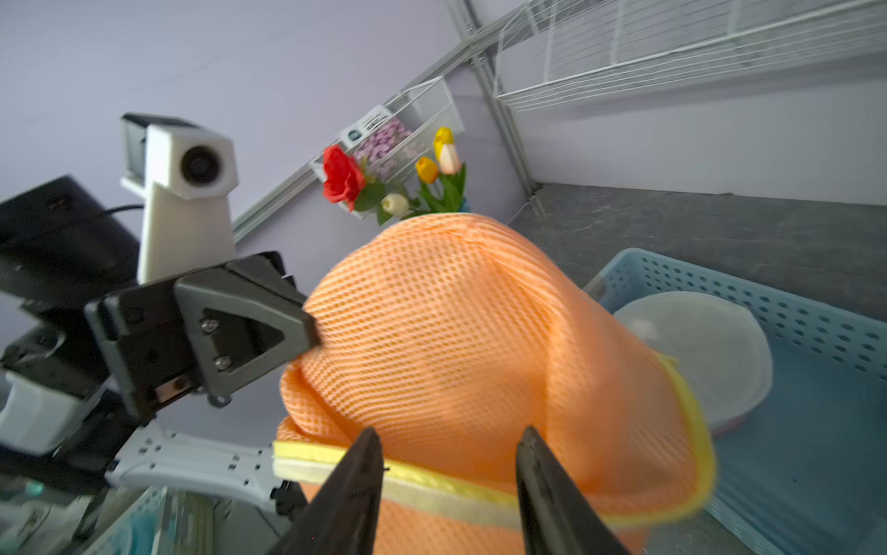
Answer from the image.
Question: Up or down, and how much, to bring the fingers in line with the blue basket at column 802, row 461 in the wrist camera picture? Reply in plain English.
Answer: Seen from the wrist camera, the blue basket sits off the gripper axis vertically, at 7.7 inches down.

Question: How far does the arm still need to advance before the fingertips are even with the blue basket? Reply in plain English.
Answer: Measured along the approach axis, the fingertips are short of the blue basket by 5.0 inches.

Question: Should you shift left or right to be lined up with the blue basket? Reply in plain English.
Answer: In the photo, the blue basket is found to the right of the gripper.

